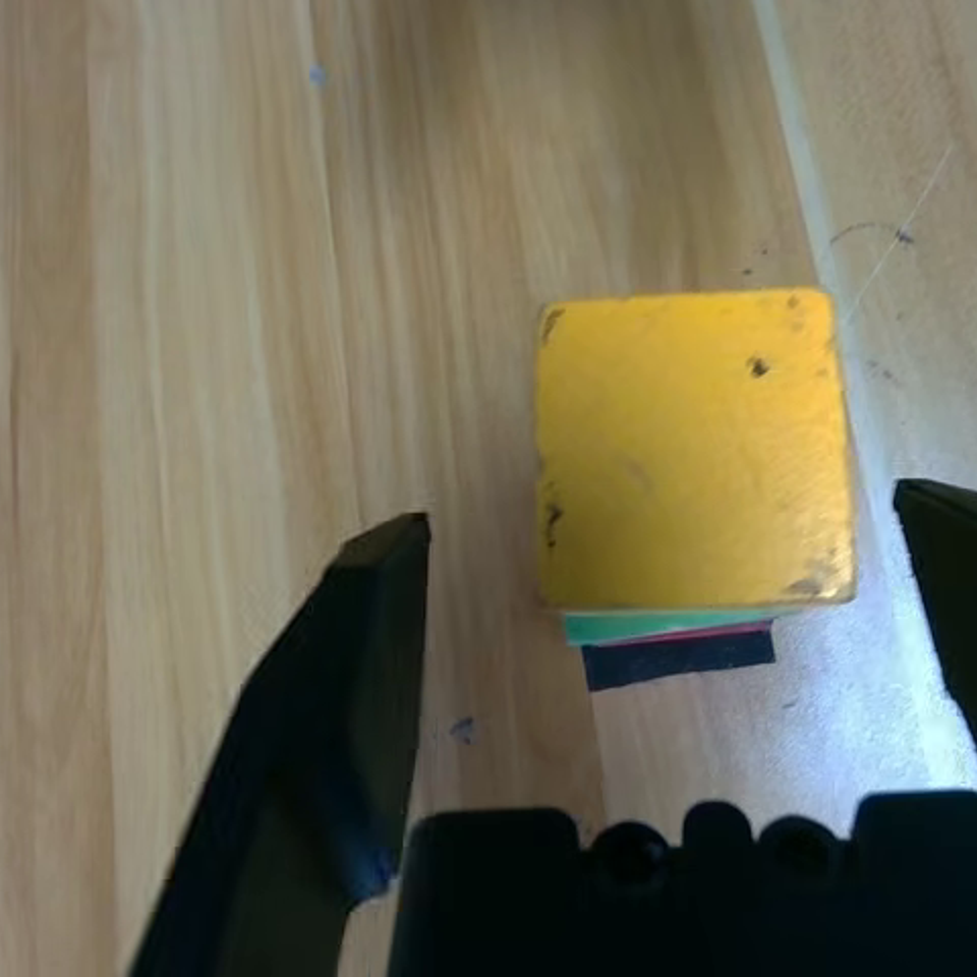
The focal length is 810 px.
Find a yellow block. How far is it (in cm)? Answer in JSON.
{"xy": [695, 479], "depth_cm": 11.3}
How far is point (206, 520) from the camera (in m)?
0.235
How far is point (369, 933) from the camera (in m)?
0.208
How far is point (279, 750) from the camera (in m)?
0.074
